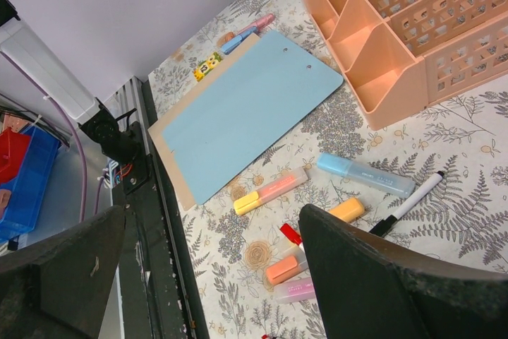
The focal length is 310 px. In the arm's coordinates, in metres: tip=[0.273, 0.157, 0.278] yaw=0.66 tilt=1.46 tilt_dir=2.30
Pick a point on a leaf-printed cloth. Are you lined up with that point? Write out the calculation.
Leaf-printed cloth: at (453, 139)
Going straight down, the gripper lands at: (350, 297)
Error right in the image ≈ 0.153 m
Error up in the image ≈ 0.155 m
Image right, in the arm's axes = (cos(yaw), sin(yaw)) = (cos(0.66), sin(0.66)) = (0.790, 0.613)
Image up, in the arm's axes = (-sin(yaw), cos(yaw)) = (-0.613, 0.790)
Move = error right * image right + error up * image up = 0.153 * (0.790, 0.613) + 0.155 * (-0.613, 0.790) = (0.026, 0.216) m
Target = tip + move = (0.273, 0.157) + (0.026, 0.216) = (0.299, 0.373) m
Distance to move = sqrt(0.026^2 + 0.216^2) = 0.218 m
Lined up (within 0.02 m)? 0.218 >= 0.02, so no
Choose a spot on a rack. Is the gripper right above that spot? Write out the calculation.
Rack: at (415, 70)
Going straight down, the gripper lands at: (350, 297)
Error right in the image ≈ 0.137 m
Error up in the image ≈ 0.205 m
Image right, in the arm's axes = (cos(yaw), sin(yaw)) = (cos(0.66), sin(0.66)) = (0.790, 0.613)
Image up, in the arm's axes = (-sin(yaw), cos(yaw)) = (-0.613, 0.790)
Move = error right * image right + error up * image up = 0.137 * (0.790, 0.613) + 0.205 * (-0.613, 0.790) = (-0.017, 0.246) m
Target = tip + move = (0.273, 0.157) + (-0.017, 0.246) = (0.256, 0.403) m
Distance to move = sqrt((-0.017)^2 + 0.246^2) = 0.247 m
Lined up (within 0.02 m)? 0.247 >= 0.02, so no
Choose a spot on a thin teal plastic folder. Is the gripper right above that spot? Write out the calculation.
Thin teal plastic folder: at (276, 84)
Going straight down, the gripper lands at: (350, 297)
Error right in the image ≈ -0.038 m
Error up in the image ≈ 0.354 m
Image right, in the arm's axes = (cos(yaw), sin(yaw)) = (cos(0.66), sin(0.66)) = (0.790, 0.613)
Image up, in the arm's axes = (-sin(yaw), cos(yaw)) = (-0.613, 0.790)
Move = error right * image right + error up * image up = -0.038 * (0.790, 0.613) + 0.354 * (-0.613, 0.790) = (-0.247, 0.256) m
Target = tip + move = (0.273, 0.157) + (-0.247, 0.256) = (0.026, 0.413) m
Distance to move = sqrt((-0.247)^2 + 0.256^2) = 0.356 m
Lined up (within 0.02 m)? 0.356 >= 0.02, so no
